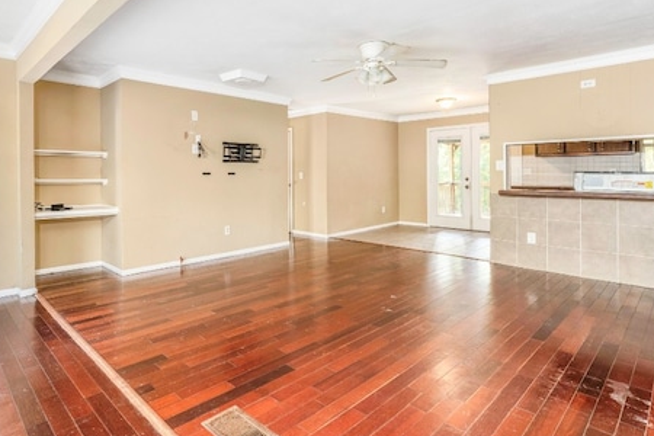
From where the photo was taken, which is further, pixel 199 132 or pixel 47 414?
pixel 199 132

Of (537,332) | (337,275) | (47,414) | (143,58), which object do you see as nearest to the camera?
(47,414)

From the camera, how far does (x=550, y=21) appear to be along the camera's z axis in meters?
3.50

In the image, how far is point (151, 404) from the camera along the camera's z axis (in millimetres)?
2105

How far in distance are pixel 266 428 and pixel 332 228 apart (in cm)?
559

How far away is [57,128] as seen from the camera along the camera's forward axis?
4.44 m

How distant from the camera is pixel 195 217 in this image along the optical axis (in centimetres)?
525

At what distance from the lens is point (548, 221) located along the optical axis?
16.9ft

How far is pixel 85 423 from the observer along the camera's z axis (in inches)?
75.3

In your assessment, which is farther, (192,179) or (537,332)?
(192,179)

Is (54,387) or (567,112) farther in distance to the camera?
(567,112)

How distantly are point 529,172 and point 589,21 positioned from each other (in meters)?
2.23

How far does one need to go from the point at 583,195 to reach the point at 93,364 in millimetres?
5146

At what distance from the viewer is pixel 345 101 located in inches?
270

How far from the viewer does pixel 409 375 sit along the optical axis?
8.34ft

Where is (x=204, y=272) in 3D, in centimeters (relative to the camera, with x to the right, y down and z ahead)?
(-155, 66, 479)

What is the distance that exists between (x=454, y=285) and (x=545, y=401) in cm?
215

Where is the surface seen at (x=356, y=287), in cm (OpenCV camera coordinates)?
(29, 72, 435)

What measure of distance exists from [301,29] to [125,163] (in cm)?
266

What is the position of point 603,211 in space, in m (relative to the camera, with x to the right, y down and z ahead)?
(3.03, -0.10, 4.80)

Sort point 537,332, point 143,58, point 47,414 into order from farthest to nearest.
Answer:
point 143,58 → point 537,332 → point 47,414

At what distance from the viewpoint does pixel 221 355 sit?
2695 mm

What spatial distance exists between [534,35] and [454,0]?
4.35ft
